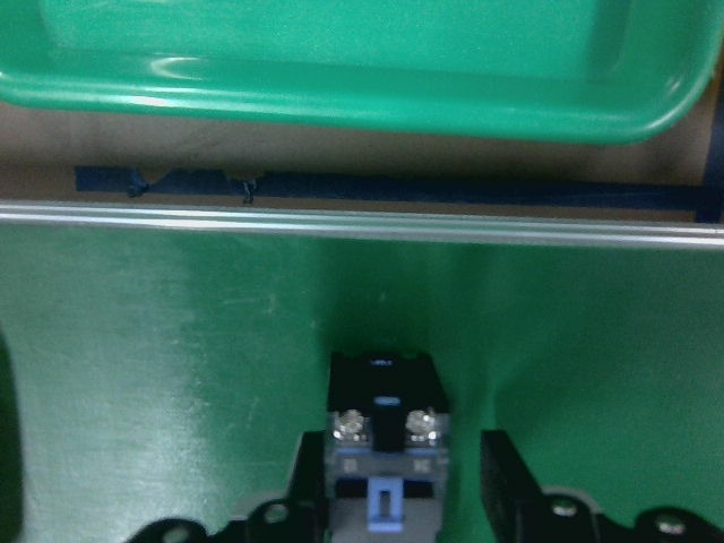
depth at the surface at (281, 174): 20.3 centimetres
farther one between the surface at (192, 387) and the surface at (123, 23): the surface at (123, 23)
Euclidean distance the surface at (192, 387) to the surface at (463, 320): 8.2 centimetres
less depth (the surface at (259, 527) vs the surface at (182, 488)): the surface at (259, 527)
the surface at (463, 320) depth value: 14.7 centimetres
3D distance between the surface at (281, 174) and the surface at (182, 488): 11.5 centimetres
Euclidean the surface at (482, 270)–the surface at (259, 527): 8.3 centimetres
